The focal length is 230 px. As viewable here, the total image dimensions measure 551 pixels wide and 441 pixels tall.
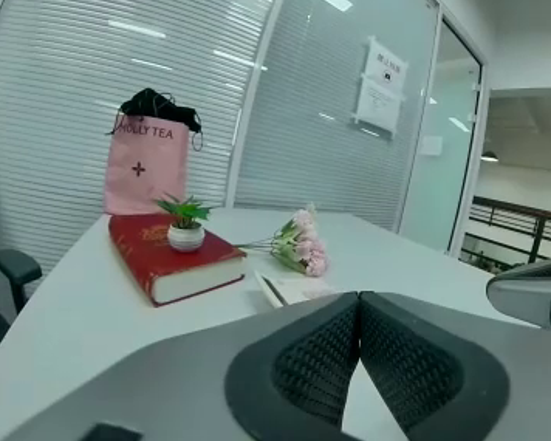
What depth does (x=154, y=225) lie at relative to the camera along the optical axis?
1.719 ft

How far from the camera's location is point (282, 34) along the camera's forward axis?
2.750ft

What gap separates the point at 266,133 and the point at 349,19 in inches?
29.55

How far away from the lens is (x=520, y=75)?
1.189 metres

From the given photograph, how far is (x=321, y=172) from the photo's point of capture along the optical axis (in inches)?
43.94

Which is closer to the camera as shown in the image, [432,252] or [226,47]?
[432,252]

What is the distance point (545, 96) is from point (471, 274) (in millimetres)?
2586

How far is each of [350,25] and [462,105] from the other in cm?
142.9

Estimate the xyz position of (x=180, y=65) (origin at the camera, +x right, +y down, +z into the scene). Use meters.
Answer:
(-0.382, -0.537, 0.765)

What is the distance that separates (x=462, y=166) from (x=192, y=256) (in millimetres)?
2322

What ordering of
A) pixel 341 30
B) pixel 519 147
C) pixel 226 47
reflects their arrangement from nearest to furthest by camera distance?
pixel 226 47
pixel 341 30
pixel 519 147

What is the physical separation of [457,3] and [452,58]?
0.506m

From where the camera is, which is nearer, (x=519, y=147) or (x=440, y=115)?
(x=440, y=115)

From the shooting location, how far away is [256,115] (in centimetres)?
92.8

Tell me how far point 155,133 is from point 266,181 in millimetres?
520

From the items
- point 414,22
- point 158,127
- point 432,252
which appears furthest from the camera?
point 414,22

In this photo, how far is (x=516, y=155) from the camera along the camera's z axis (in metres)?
2.562

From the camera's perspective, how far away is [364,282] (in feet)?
1.606

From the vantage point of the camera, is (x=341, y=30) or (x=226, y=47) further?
(x=341, y=30)

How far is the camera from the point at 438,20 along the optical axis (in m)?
1.025

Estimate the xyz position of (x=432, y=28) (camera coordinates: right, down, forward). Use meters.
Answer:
(1.024, -1.373, 1.051)

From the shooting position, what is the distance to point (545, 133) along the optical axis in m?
2.014

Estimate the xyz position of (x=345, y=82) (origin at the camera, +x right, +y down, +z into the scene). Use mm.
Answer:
(319, -690, 1004)
